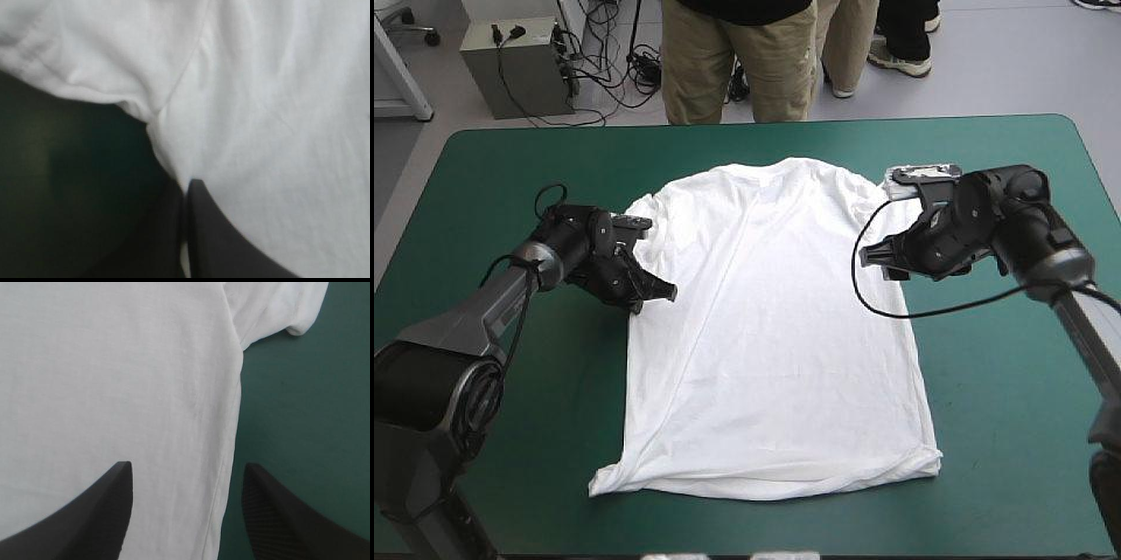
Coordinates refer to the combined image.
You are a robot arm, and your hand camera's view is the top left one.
As the crow flies, the sleeve at (x=85, y=50) to point (x=185, y=136) is 4.8 cm.
The 3D distance between point (x=181, y=110) and point (x=206, y=173) comes to 2.8 cm.
From the viewpoint of this photo, the sleeve at (x=85, y=50) is 10.2 cm away.
In this image, the depth of point (x=206, y=173) is roughly 12.0 cm.
The depth of point (x=33, y=29) is 9.7 cm.
Point (x=178, y=158) has a depth from the camera of 11.6 cm.
